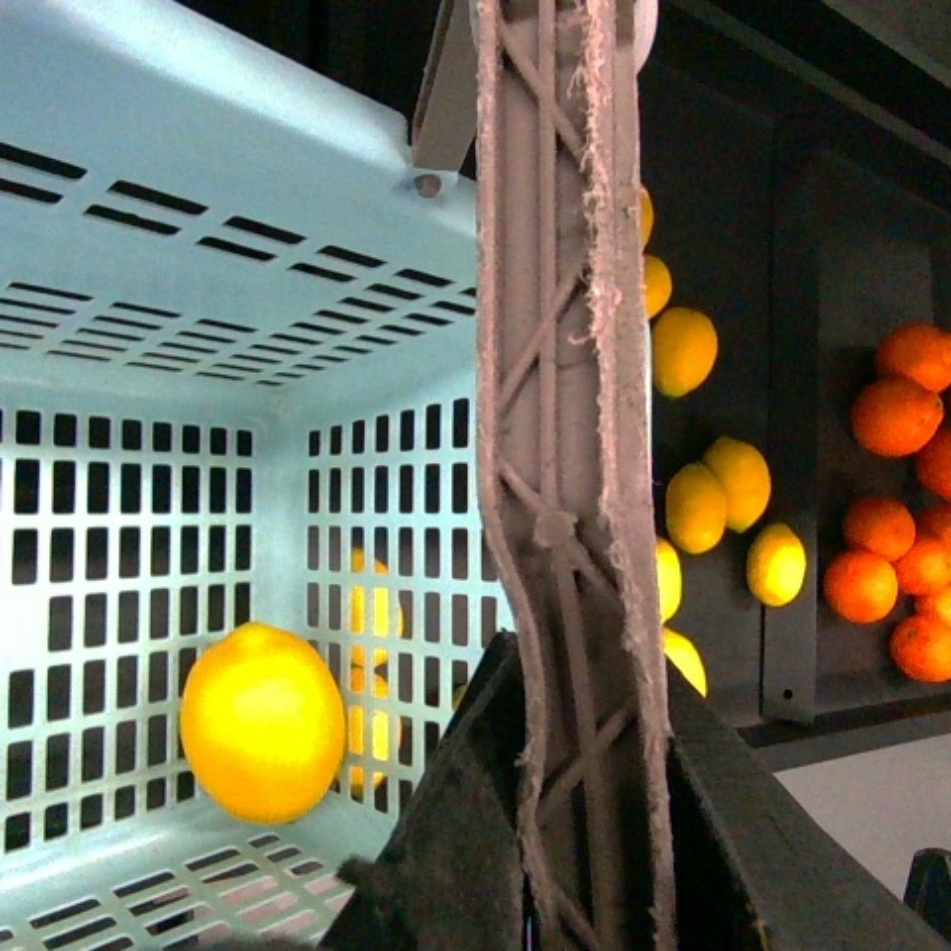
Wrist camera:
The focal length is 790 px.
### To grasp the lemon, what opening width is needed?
I'd say 6.4cm.

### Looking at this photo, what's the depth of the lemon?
It's 30.4cm away.

